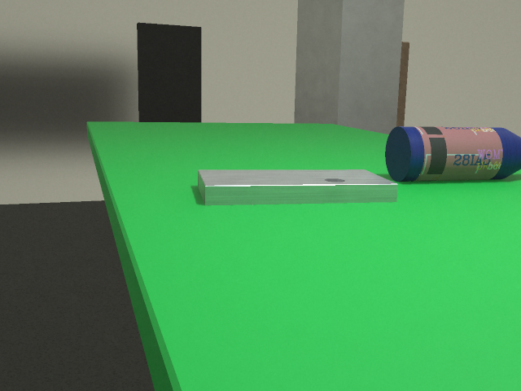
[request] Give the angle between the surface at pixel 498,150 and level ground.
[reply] 76°
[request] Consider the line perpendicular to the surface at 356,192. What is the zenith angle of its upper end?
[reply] 90°
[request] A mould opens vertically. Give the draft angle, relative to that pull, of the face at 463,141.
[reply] 34°
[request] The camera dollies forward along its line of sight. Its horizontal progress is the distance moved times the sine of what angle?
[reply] 79°
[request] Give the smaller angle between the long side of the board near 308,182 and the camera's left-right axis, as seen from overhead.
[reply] 10°
